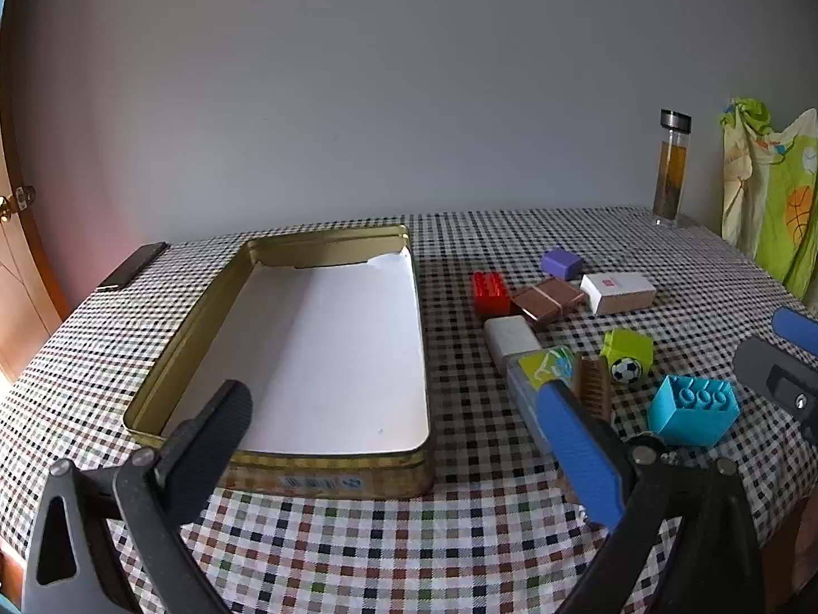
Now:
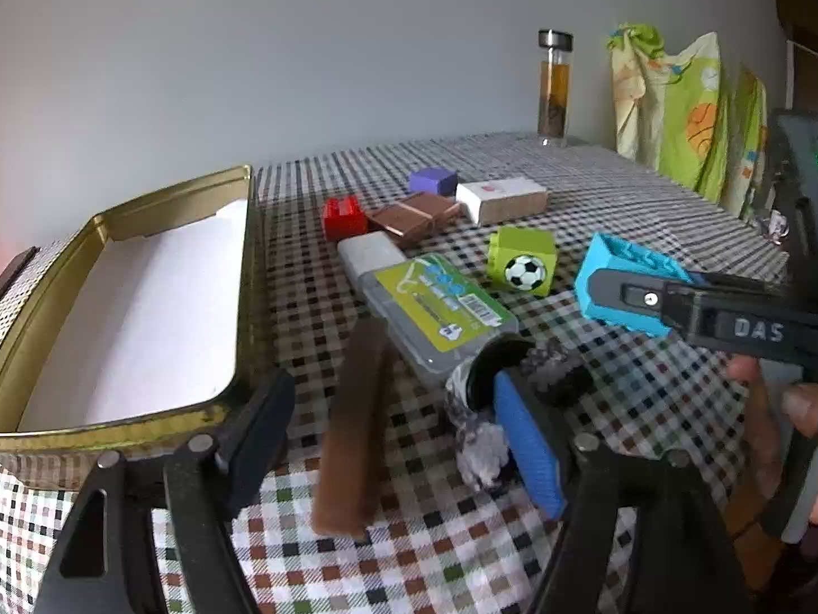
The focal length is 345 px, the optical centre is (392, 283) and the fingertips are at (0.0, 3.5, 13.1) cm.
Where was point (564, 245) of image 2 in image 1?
[660, 343]
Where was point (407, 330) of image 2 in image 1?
[538, 410]
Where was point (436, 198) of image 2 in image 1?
[565, 286]
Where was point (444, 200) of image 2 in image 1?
[571, 288]
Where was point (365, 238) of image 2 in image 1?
[508, 320]
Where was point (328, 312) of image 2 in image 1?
[472, 379]
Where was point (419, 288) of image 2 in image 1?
[550, 378]
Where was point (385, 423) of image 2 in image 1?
[509, 474]
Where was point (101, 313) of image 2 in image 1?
[258, 335]
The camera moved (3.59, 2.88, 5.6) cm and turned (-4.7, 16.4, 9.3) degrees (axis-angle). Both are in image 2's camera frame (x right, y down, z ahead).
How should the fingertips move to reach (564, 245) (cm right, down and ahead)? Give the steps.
Same point in image 1: (660, 343)
Lens distortion: too large to triangulate
Depth ~ 25.6 cm
Right of the camera ~ 14.1 cm
Down from the camera ~ -3.1 cm
Offset = (right, down, depth) - fingertips = (14.1, -3.1, 25.6) - (0.0, 3.5, 13.1) = (14.1, -6.6, 12.5) cm
Between the fingers? no
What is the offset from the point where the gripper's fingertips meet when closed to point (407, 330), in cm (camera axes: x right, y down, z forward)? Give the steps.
Same point in image 1: (538, 410)
Lens distortion: too large to triangulate
Depth ~ 15.7 cm
Right of the camera = (x - centre x) * depth / focal length = (407 - 392) * 15.7 / 345 = 0.7 cm
Down from the camera = (y - centre y) * depth / focal length = (330 - 283) * 15.7 / 345 = 2.1 cm
Offset = (right, down, depth) - fingertips = (0.7, 2.1, 15.7) - (0.0, 3.5, 13.1) = (0.7, -1.4, 2.6) cm
Between the fingers? no
